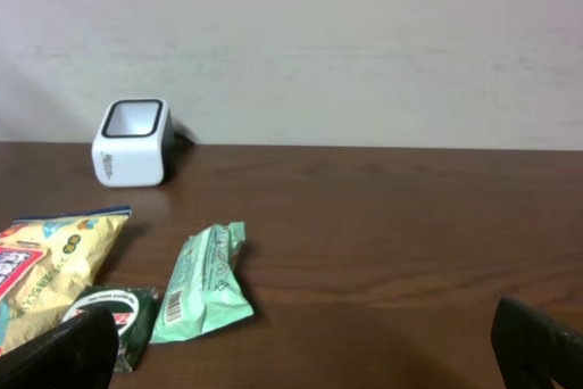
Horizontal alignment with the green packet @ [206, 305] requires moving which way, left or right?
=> left
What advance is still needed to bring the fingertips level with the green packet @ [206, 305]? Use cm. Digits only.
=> 14.9
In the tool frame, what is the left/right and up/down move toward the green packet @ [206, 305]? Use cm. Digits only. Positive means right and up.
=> -7.0, -11.5
